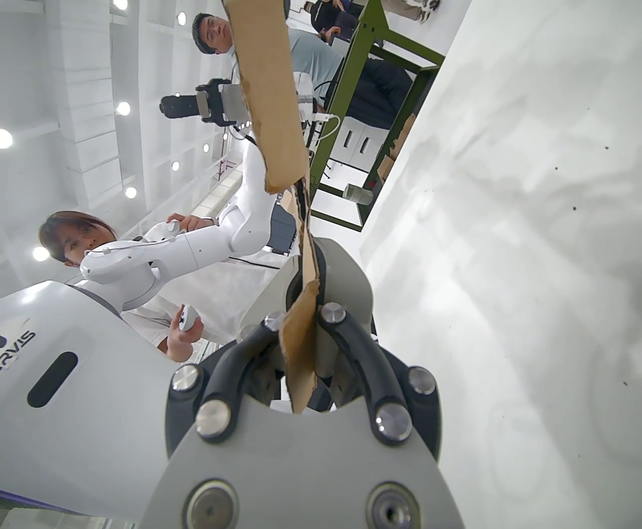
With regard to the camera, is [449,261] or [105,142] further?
[105,142]

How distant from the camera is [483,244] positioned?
262 millimetres

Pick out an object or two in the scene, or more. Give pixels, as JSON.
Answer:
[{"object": "cardboard", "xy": [266, 101]}]

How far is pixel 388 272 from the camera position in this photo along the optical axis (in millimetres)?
471

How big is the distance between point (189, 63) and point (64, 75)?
238.4cm

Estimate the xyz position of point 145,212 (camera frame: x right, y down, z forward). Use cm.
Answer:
(-336.5, -75.6, 466.8)

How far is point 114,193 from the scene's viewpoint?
4.00 metres

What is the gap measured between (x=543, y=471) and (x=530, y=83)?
36.3 cm

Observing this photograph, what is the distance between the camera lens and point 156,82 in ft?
13.03

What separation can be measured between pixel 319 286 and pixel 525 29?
0.41 meters

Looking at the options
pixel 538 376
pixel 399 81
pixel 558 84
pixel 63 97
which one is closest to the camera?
pixel 538 376

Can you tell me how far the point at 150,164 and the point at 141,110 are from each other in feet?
3.06

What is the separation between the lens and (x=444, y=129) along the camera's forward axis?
39.0 cm

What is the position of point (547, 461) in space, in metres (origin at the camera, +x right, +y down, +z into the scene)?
(0.167, 0.151, 0.143)

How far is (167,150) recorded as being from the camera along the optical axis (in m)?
4.71

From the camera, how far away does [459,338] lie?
0.854ft

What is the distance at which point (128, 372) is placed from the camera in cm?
32.3

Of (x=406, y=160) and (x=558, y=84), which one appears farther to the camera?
(x=406, y=160)
